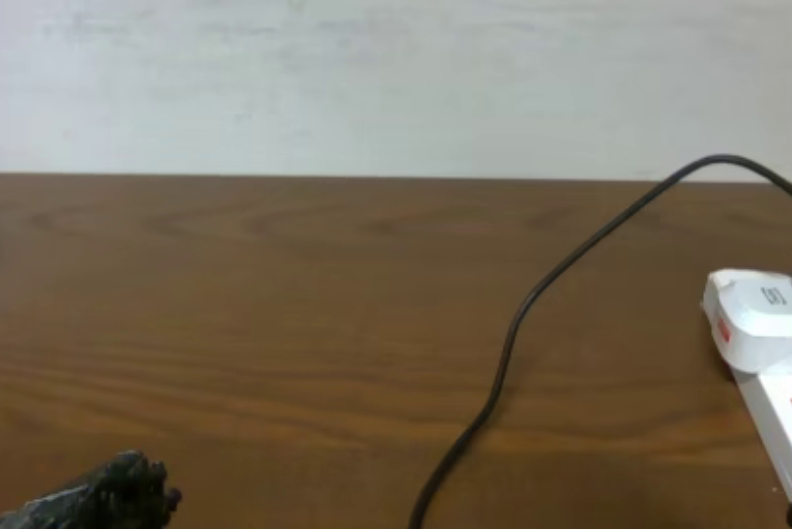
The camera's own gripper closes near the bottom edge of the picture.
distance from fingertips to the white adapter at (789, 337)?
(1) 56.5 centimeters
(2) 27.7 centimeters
2
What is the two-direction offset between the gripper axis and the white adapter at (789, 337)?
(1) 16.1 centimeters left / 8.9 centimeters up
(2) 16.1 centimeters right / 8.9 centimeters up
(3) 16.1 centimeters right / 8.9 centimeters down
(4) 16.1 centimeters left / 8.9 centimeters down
3
